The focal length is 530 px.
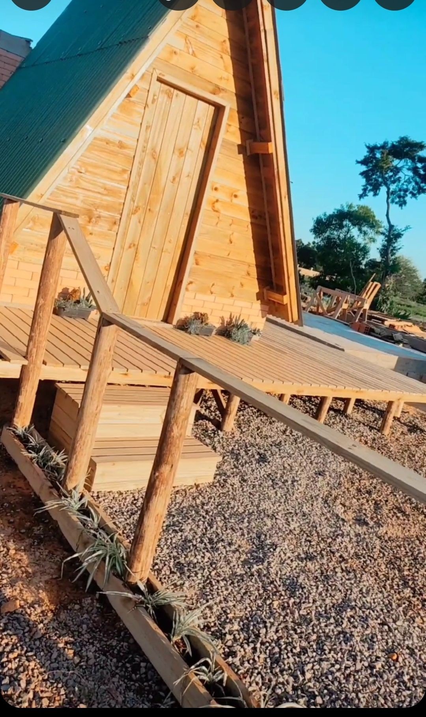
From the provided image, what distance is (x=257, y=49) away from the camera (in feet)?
21.4

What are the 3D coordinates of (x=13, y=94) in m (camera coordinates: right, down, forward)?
(-3.31, -4.37, 8.81)

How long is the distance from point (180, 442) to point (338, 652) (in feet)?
5.84

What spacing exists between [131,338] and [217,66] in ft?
11.7

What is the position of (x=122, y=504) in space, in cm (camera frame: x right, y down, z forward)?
(-74, 119, 435)

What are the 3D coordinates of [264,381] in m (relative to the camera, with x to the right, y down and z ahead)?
(0.58, 0.26, 6.03)

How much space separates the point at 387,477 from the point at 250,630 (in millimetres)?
1924

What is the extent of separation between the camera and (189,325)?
750 cm

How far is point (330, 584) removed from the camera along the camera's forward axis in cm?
416

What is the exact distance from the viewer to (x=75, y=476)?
12.6 ft

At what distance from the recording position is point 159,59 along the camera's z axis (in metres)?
6.15

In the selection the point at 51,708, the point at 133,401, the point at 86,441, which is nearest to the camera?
the point at 51,708

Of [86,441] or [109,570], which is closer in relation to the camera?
[109,570]

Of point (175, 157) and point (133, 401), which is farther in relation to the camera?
point (175, 157)

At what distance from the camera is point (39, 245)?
5945mm

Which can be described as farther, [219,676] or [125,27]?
[125,27]

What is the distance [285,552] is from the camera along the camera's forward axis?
14.5ft

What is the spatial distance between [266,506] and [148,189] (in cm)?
410

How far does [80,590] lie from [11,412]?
8.20ft

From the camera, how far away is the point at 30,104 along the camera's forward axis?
25.0ft

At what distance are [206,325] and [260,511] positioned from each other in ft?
10.8

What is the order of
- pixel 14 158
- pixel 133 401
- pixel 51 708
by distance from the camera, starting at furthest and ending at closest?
pixel 14 158 > pixel 133 401 > pixel 51 708

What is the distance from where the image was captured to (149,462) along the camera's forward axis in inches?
180
